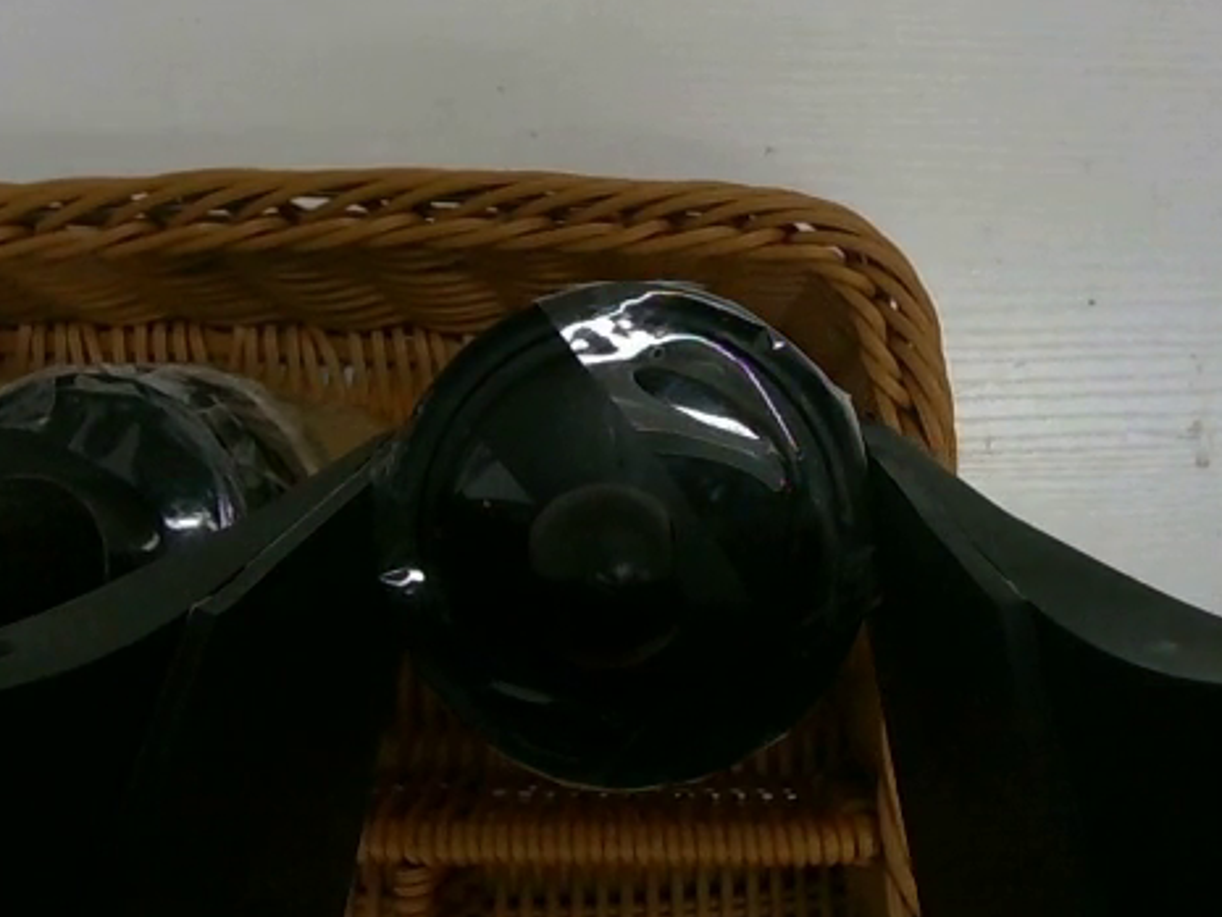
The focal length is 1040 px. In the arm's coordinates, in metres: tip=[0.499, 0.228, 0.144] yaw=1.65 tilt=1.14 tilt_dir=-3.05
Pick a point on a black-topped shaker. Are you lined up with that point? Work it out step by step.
Black-topped shaker: at (626, 521)
Going straight down, the gripper lands at: (634, 452)
Error right in the picture ~ 0.001 m
Error up in the picture ~ -0.012 m
Picture right, in the arm's axes = (cos(yaw), sin(yaw)) = (cos(1.65), sin(1.65)) = (-0.079, 0.997)
Picture up, in the arm's axes = (-sin(yaw), cos(yaw)) = (-0.997, -0.079)
Move = error right * picture right + error up * picture up = 0.001 * (-0.079, 0.997) + (-0.012) * (-0.997, -0.079) = (0.012, 0.002) m
Goal = tip + move = (0.499, 0.228) + (0.012, 0.002) = (0.511, 0.230) m
Distance to move = sqrt(0.012**2 + 0.002**2) = 0.012 m
Lined up (within 0.02 m)? 0.012 < 0.02, so yes
